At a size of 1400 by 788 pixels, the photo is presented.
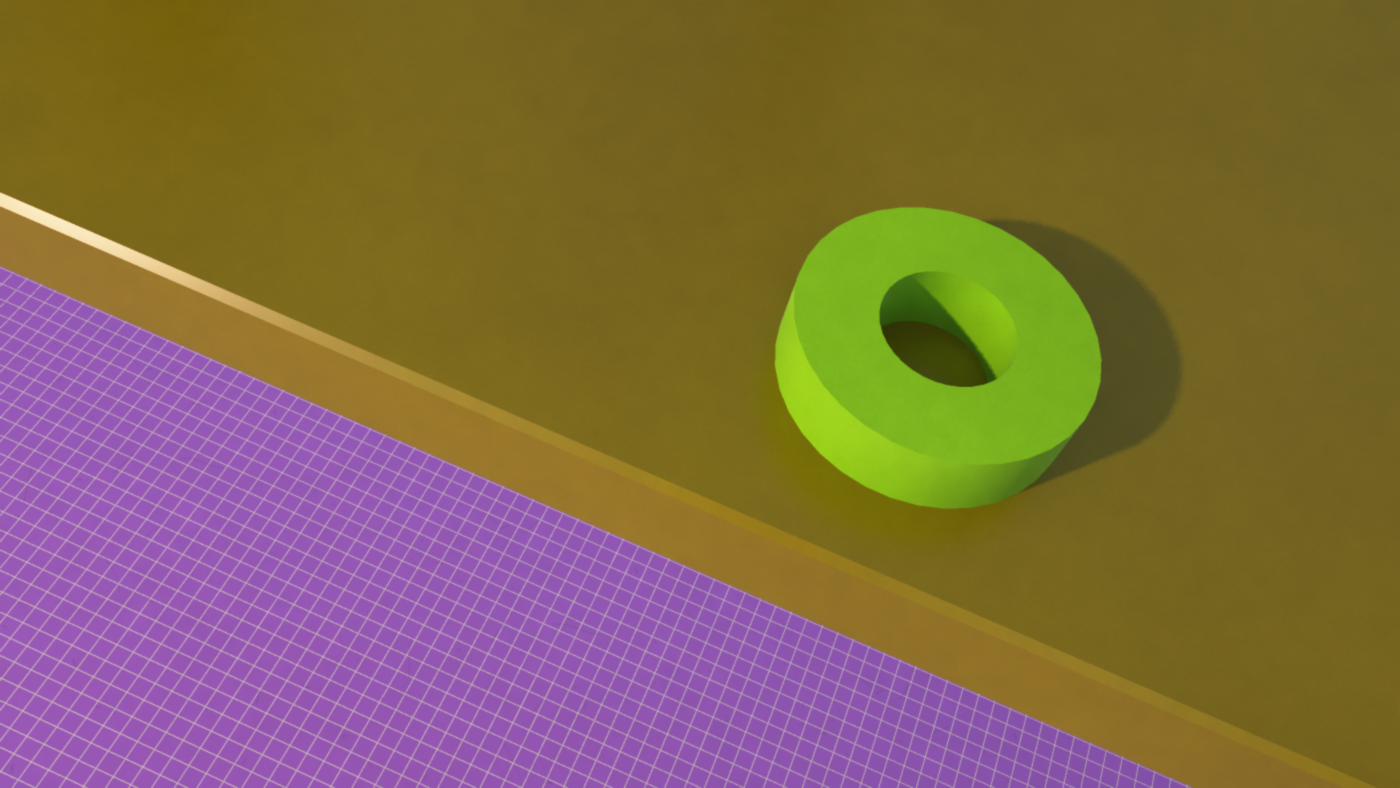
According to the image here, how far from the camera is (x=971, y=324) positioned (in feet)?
1.002

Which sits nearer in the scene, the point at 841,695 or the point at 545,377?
the point at 545,377

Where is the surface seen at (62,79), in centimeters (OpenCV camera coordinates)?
(-15.2, -7.5, 30.9)

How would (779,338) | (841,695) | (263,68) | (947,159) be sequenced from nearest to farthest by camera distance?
(779,338), (263,68), (947,159), (841,695)

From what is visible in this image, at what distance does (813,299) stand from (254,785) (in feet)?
3.061

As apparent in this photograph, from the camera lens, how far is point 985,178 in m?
0.344

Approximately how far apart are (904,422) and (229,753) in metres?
0.956

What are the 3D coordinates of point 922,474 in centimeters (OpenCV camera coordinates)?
(4.7, 1.7, 27.3)

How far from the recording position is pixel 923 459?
0.880 ft

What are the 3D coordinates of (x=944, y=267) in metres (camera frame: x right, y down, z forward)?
(0.056, -0.029, 0.297)

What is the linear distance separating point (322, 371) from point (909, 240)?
0.137m

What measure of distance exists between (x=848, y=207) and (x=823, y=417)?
0.244 ft

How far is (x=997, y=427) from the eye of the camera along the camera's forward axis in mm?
274

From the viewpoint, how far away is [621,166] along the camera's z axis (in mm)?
324

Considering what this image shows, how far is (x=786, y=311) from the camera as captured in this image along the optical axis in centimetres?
29.4

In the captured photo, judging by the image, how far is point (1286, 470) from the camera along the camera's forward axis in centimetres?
30.6

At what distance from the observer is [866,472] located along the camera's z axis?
0.916 feet

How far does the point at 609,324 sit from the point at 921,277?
2.85 inches

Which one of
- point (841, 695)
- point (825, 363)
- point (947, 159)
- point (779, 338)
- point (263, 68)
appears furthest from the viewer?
point (841, 695)

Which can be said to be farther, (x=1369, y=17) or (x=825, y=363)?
(x=1369, y=17)

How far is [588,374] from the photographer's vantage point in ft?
0.941

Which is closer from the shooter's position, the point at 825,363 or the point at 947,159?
the point at 825,363

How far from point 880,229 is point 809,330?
0.120 feet
